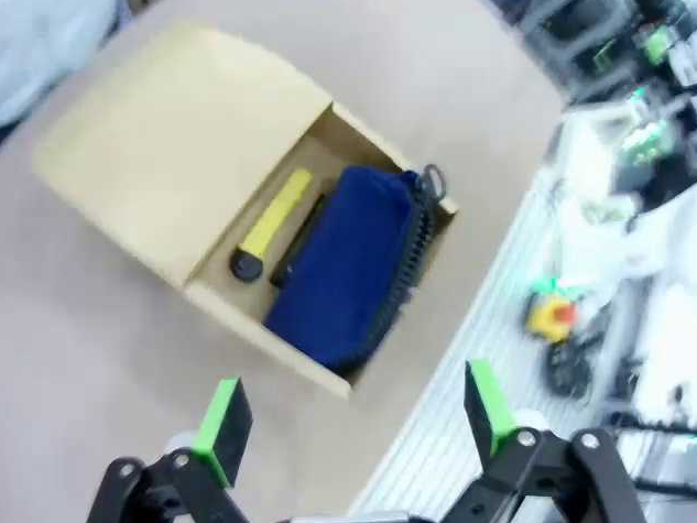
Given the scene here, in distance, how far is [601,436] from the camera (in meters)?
0.086

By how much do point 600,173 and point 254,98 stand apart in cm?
105.9

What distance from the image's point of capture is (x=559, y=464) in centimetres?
8.4

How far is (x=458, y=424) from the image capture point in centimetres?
65.6

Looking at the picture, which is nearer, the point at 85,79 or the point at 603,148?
the point at 85,79

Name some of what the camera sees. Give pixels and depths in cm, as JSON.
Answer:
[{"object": "utility knife", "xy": [269, 222], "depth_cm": 42.3}, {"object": "pencil case", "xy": [344, 255], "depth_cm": 38.3}]

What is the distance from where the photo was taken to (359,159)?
44.8cm

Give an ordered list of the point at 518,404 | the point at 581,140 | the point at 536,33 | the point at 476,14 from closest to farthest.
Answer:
the point at 476,14 → the point at 518,404 → the point at 581,140 → the point at 536,33

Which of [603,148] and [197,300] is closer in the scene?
[197,300]

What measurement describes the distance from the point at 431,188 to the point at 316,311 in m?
0.172

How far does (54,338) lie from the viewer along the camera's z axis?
326 millimetres

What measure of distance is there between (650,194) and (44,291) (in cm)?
285.7

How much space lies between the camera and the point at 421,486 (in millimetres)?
610

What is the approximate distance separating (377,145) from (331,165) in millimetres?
86

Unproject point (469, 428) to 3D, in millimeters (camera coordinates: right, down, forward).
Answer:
(221, 306, 664)

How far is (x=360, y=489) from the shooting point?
43.4cm

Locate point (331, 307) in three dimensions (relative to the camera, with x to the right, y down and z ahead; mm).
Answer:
(-15, 43, 368)

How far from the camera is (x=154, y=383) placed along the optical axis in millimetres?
364
